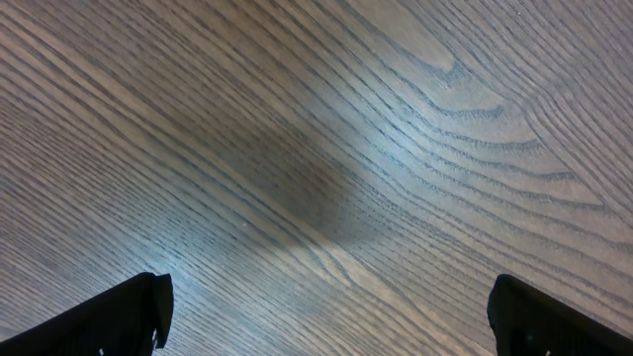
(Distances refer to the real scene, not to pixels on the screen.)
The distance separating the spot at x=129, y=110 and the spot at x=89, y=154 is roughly 34 millimetres.
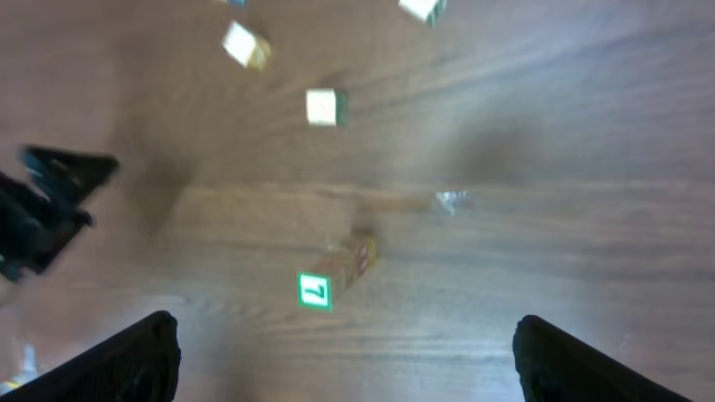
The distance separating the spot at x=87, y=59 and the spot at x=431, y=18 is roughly 498 millimetres.
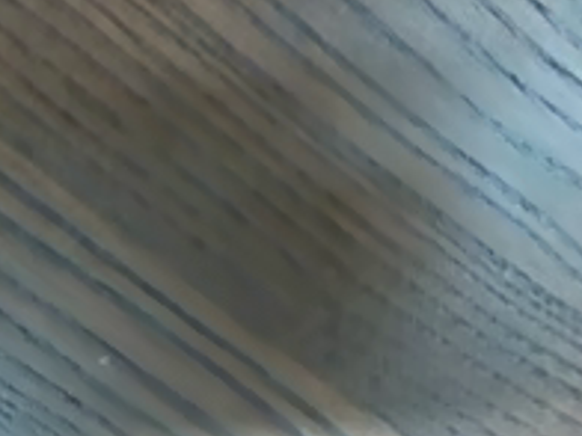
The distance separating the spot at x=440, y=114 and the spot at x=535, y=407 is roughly 63 millimetres.
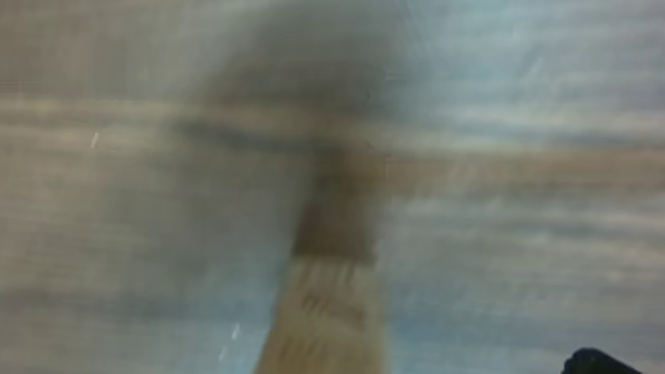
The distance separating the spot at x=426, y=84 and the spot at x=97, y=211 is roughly 126 millimetres.
